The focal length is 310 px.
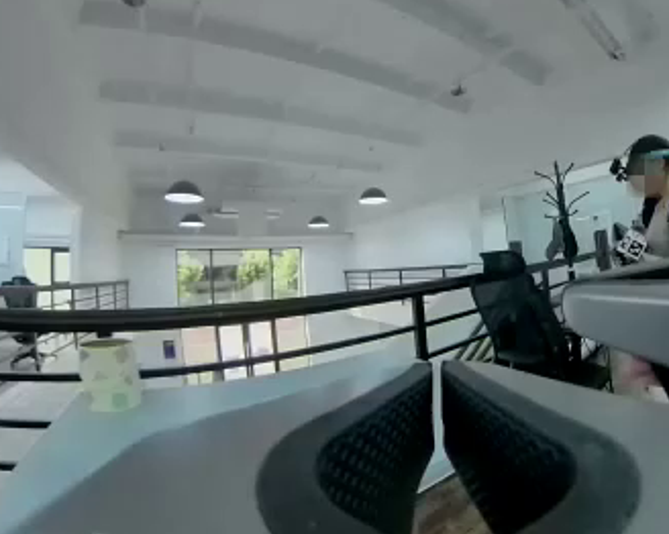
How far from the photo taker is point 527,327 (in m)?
1.377

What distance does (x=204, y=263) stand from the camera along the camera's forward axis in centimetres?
666.5

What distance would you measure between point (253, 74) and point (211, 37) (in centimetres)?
86.5

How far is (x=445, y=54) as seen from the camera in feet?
9.979

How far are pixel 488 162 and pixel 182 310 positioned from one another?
4547 millimetres

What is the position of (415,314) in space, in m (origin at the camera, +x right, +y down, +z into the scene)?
(0.417, 0.264, 1.617)

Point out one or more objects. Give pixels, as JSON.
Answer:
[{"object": "black railing", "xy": [80, 304]}]

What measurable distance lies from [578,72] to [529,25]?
120.7 cm

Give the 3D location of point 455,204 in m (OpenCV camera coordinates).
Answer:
(2.121, -1.085, 5.073)

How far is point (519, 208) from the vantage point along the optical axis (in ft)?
15.553

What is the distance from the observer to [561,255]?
1793 millimetres

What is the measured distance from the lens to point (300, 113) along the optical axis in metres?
4.579

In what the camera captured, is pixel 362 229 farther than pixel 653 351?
Yes

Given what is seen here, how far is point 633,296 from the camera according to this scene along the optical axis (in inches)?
3.37

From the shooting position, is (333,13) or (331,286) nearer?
(333,13)

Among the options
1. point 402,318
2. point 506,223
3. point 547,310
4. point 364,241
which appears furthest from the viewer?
point 364,241

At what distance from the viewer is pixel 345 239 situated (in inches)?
277.34

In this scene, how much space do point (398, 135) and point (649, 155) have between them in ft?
15.909
